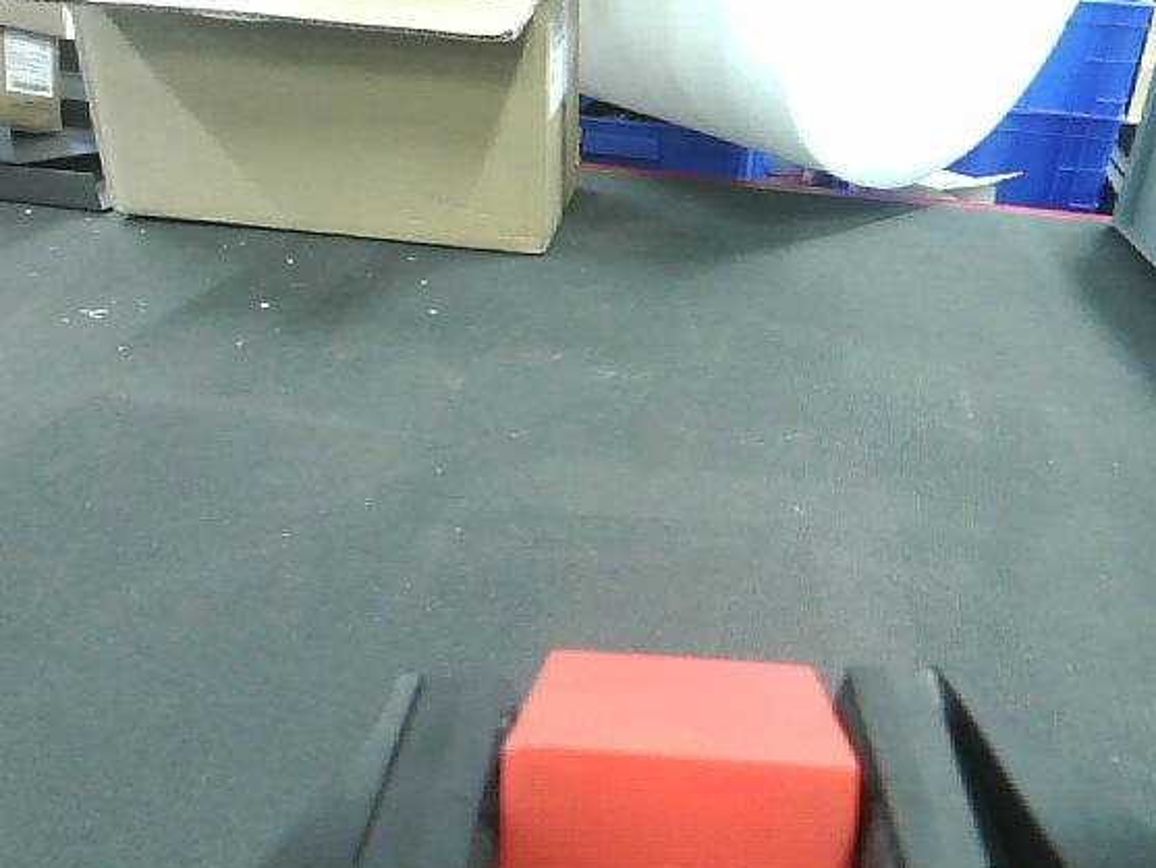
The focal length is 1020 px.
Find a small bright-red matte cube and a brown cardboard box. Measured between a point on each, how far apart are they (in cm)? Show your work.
Small bright-red matte cube: pixel (679, 837), depth ≈ 9.5 cm
Brown cardboard box: pixel (335, 131), depth ≈ 101.1 cm
Offset in the image plane ≈ 48.3 cm
Depth offset = 101.1 - 9.5 = 91.6 cm
Straight-line distance = sqrt(offset in the image plane^2 + depth offset^2) = sqrt(48.3^2 + 91.6^2) = 103.6 cm
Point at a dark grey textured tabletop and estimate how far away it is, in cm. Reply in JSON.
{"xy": [685, 455], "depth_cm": 73.0}
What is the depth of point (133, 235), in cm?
104.4
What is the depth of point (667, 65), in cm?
112.2
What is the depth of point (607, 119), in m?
1.364
